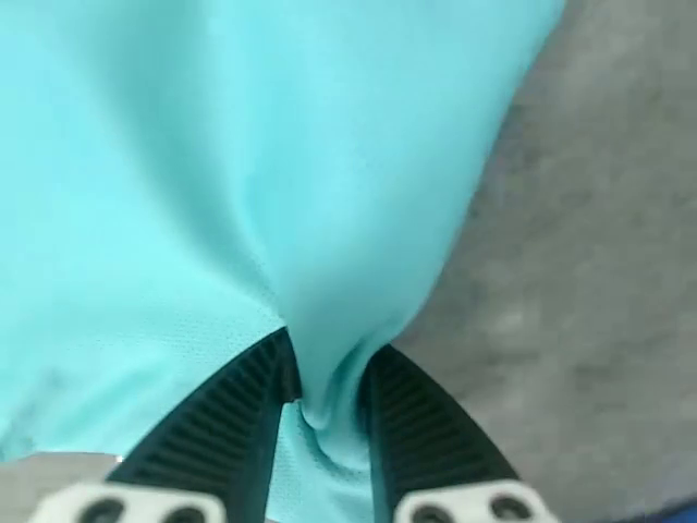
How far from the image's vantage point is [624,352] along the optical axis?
16.0cm

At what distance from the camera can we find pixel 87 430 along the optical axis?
173 millimetres

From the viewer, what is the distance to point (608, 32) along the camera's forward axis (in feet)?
0.390

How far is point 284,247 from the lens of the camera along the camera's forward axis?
14.1 cm

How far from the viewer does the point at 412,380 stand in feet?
0.365

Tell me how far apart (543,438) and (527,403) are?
0.059 feet

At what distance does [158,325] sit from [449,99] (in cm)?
10.9

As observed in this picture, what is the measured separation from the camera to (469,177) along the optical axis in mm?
132

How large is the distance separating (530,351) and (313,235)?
81mm

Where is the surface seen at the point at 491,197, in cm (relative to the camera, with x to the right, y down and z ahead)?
(3.7, -1.8, 13.7)

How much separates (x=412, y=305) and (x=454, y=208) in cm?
3.1

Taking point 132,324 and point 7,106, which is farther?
point 132,324

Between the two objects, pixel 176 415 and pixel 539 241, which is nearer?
pixel 176 415

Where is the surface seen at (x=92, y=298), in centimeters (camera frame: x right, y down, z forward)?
(-8.3, 1.1, 15.4)

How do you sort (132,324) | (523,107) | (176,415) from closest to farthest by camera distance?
(176,415) < (523,107) < (132,324)

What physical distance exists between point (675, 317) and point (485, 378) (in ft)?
0.202

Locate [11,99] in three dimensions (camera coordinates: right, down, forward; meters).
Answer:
(-0.093, -0.044, 0.131)

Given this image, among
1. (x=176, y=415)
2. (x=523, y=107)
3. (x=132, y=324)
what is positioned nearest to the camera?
(x=176, y=415)

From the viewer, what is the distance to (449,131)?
0.126 m

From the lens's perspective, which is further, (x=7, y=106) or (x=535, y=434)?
(x=535, y=434)

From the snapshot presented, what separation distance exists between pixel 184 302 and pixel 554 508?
160 mm

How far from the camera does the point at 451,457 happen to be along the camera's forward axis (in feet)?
0.287

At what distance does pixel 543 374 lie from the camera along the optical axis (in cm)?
16.4
